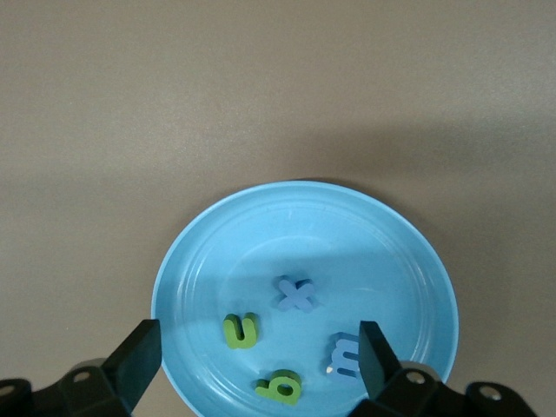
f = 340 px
fingers-to-blue plate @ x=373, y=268 vertical offset, gripper frame = 0.7 inches up
Up or down in image to aim the fingers at the small green letter @ x=282, y=388 = Down
the small green letter @ x=282, y=388 axial distance ahead of gripper = 3.2 inches
required lateral move for the blue plate = Right
side offset from the gripper to the small green letter @ x=282, y=388 = 0.5 inches to the right
